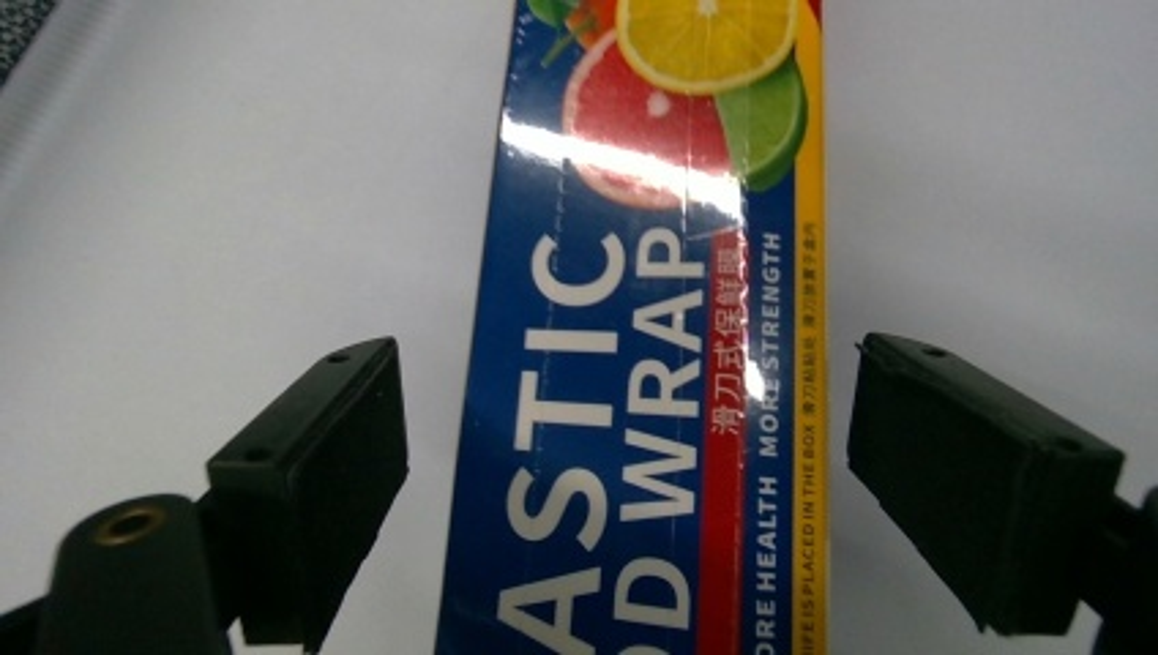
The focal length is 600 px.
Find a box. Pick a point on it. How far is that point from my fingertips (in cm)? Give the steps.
Where the fingertips would meet: pixel (624, 361), depth ≈ 11.2 cm
Box: pixel (637, 547), depth ≈ 7.9 cm
Forward = object depth - fingertip depth = 7.9 - 11.2 = -3.3 cm
Right of the fingertips ≈ -0.1 cm
Down from the fingertips ≈ 2.3 cm
Total distance = √(forward² + right² + down²) = √((-3.3)² + (-0.1)² + 2.3²) = 4.0 cm
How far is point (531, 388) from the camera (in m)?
0.087
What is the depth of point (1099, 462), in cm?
6.1
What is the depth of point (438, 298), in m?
0.152
